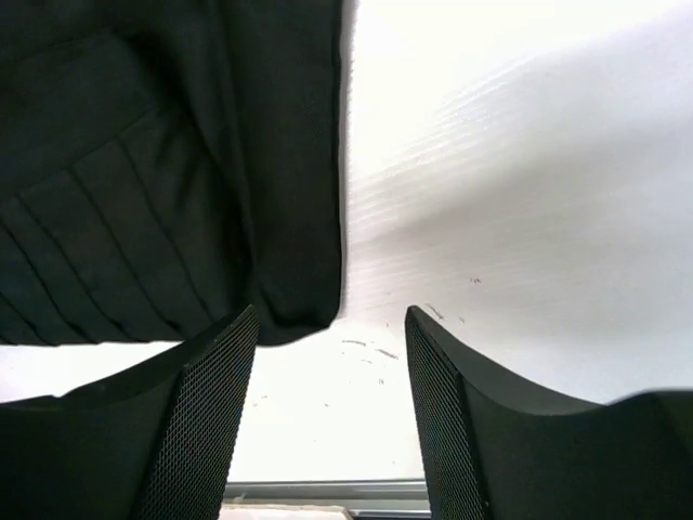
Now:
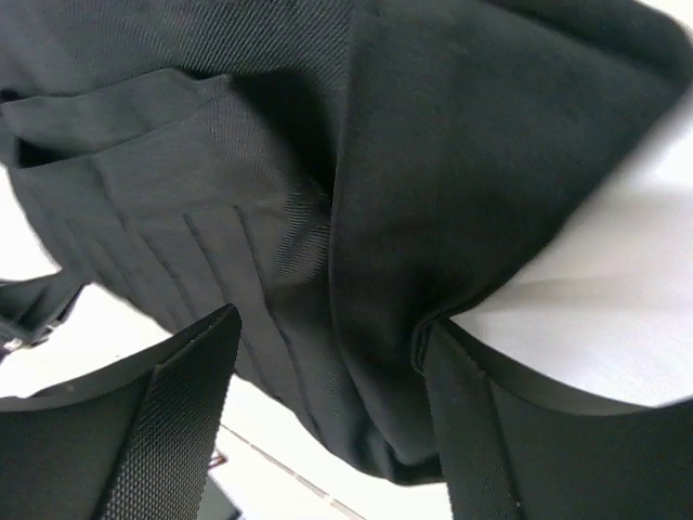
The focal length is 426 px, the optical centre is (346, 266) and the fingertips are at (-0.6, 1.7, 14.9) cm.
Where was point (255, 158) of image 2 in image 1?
[131, 86]
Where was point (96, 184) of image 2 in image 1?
out of view
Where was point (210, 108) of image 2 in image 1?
[95, 55]
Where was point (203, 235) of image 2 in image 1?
[86, 180]
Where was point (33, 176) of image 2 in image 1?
out of view
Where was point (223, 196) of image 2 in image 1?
[106, 131]
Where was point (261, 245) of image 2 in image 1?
[143, 165]
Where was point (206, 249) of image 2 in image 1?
[90, 193]
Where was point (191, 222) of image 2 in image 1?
[74, 171]
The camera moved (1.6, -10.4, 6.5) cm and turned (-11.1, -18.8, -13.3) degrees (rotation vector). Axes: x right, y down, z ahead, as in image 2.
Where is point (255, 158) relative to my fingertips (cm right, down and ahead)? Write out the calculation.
Match in image 1: (131, 86)
Lens distortion: small
Without the rotation = (131, 86) rotated by (11.1, 18.8, 13.3) degrees = (327, -30)
Parallax in y = -30 - 158 = -188 px
Pixels from centre = -30 - 266 = -296 px
Depth = (focal length * move down - pixels from centre * move ahead) / parallax = (426 * (-10.4) - (-296) * 6.5) / (-188) = (-4430.4 - (-1924)) / (-188) = -2506.4 / (-188) = 13.3 cm
Right of the camera = (x - centre x) * depth / focal length = (255 - 346) * 13.3 / 426 = -2.8 cm
Down from the camera = (y - centre y) * depth / focal length = (158 - 266) * 13.3 / 426 = -3.4 cm
Offset = (right, down, depth) - fingertips = (-2.8, -3.4, 13.3) - (-0.6, 1.7, 14.9) = (-2.2, -5.1, -1.6) cm
Between the fingers? no
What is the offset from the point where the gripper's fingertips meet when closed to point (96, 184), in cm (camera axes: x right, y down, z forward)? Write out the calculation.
Match in image 1: out of view, so can't triangulate
Depth by eye: about 22.2 cm
Right of the camera: about -13.2 cm
Down from the camera: about -4.3 cm
Offset = (right, down, depth) - fingertips = (-13.2, -4.3, 22.2) - (-0.6, 1.7, 14.9) = (-12.6, -6.0, 7.3) cm
Between the fingers? no
